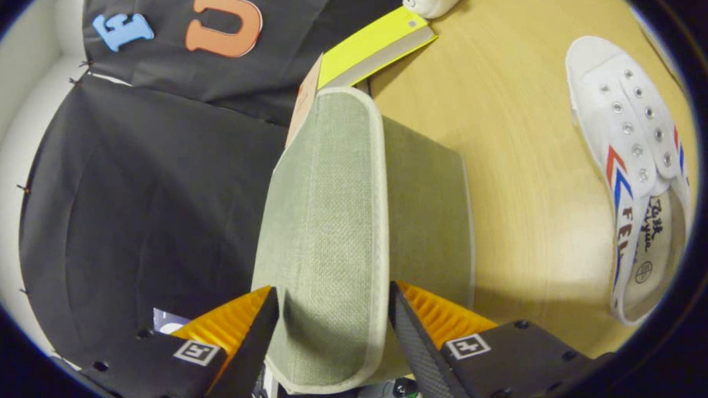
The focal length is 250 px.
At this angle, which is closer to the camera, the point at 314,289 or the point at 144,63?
the point at 314,289

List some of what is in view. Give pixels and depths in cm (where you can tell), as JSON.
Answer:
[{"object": "white shoe", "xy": [634, 160]}, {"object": "yellow book", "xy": [372, 48], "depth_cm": 38.8}, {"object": "bench", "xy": [511, 129], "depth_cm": 22.4}, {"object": "box", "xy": [430, 206], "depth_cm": 20.8}]

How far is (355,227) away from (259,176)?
92.0cm

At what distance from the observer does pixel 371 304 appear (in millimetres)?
115

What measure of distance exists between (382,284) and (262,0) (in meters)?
0.855

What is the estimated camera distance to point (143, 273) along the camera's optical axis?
69.8 cm

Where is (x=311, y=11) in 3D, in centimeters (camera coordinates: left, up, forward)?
(11.2, 63.3, 52.0)

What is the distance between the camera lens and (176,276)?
2.524 ft

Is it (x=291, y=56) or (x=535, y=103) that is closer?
(x=535, y=103)

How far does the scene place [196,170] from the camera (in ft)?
2.821

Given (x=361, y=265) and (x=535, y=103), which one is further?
(x=535, y=103)

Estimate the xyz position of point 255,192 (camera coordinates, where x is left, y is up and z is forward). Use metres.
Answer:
(0.394, 0.024, 0.947)

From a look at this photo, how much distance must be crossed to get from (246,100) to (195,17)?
19.65 inches

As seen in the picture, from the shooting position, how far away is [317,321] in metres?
0.119

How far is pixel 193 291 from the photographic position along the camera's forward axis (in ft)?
2.589

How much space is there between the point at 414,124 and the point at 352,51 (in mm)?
235

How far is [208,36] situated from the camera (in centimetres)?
58.4

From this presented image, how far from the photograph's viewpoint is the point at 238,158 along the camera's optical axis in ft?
3.066
